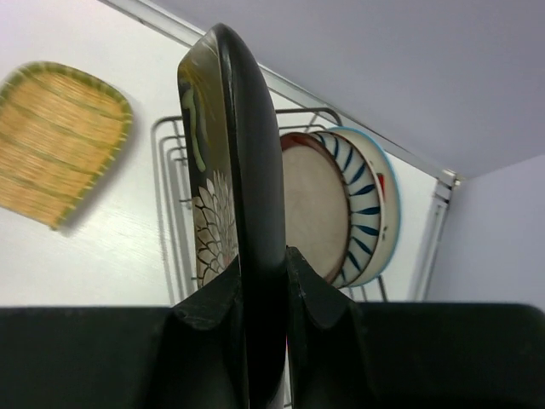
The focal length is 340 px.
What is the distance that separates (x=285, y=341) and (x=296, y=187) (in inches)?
11.78

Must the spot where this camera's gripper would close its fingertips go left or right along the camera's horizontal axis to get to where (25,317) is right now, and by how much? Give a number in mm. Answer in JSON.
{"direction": "left", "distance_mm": 25}

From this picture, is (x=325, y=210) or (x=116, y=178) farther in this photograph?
(x=116, y=178)

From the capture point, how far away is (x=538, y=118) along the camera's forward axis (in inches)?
17.73

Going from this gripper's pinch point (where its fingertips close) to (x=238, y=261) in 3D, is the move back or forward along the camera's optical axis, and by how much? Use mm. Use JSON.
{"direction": "back", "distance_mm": 32}

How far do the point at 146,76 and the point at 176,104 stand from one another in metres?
0.064

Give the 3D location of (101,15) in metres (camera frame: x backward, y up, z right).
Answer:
(-0.517, 0.292, -0.262)

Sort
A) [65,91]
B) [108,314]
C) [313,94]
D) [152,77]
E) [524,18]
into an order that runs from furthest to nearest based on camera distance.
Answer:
[313,94] → [152,77] → [65,91] → [524,18] → [108,314]

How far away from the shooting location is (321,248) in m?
0.363

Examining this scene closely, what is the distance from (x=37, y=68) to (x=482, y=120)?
633mm

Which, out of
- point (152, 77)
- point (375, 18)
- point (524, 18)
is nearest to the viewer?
point (524, 18)

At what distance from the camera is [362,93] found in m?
0.547

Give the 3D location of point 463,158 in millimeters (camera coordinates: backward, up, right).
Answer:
(-594, 79, 347)

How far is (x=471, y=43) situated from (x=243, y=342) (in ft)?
1.474

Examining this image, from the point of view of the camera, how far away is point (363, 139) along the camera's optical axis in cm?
38.0

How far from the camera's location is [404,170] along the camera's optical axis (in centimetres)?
60.7

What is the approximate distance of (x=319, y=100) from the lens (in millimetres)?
592

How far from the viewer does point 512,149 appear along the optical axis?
0.524 metres

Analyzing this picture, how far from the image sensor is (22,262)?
42.2 cm

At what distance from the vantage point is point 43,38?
487 millimetres

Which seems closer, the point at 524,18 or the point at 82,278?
the point at 524,18

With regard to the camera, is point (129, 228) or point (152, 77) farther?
point (152, 77)

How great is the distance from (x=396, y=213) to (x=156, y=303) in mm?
327

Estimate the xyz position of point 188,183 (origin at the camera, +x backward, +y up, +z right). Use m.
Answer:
(-0.498, 0.029, -0.120)

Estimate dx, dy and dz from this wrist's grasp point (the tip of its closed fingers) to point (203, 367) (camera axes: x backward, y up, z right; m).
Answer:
(0.095, -0.006, -0.011)

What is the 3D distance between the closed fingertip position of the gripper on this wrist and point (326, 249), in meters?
0.220

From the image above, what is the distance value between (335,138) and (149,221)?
0.912 feet
